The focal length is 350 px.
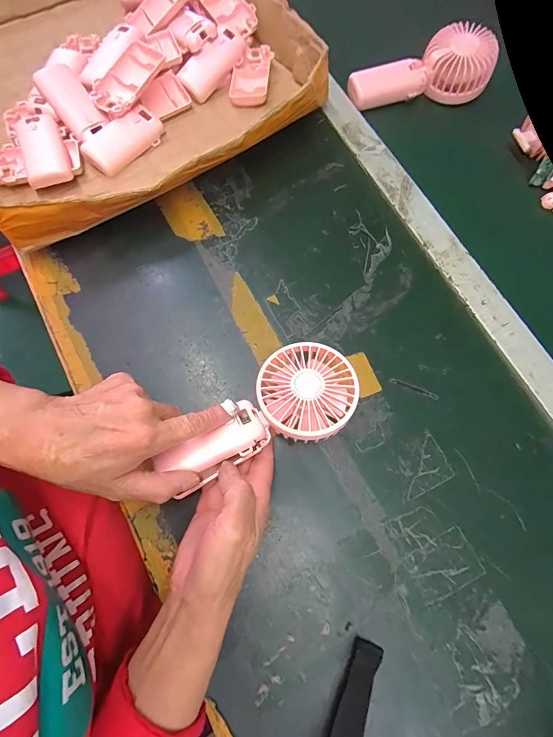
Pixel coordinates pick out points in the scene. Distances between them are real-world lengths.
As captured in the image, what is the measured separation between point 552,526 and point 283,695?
279 mm

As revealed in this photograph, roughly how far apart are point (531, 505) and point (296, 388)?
0.821 feet

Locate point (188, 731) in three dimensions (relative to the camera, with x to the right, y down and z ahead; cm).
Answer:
(-6.0, 24.8, 23.9)

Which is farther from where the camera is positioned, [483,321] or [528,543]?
[483,321]

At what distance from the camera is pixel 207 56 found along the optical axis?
1.383 feet

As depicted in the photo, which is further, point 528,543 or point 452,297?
point 452,297

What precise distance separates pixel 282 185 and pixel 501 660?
0.509 m

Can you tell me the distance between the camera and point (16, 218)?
0.315m

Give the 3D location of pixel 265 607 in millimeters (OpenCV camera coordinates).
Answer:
(-9, 202, 296)

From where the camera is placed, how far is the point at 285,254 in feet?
1.279

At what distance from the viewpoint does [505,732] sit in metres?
0.281

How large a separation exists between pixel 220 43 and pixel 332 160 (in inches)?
7.52

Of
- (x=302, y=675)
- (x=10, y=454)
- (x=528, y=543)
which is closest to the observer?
(x=10, y=454)

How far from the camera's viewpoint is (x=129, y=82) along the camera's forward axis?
0.393 metres

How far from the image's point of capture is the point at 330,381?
0.998 ft

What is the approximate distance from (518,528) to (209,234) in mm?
429

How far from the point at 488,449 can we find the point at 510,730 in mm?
221

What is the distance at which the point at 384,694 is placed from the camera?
11.22 inches

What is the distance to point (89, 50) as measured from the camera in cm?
42.6

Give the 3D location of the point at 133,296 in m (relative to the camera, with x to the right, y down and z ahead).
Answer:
(-0.150, -0.076, 0.368)

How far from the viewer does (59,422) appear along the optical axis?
0.235m

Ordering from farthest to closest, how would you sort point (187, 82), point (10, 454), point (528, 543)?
point (187, 82) > point (528, 543) > point (10, 454)

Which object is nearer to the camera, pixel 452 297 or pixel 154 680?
pixel 154 680
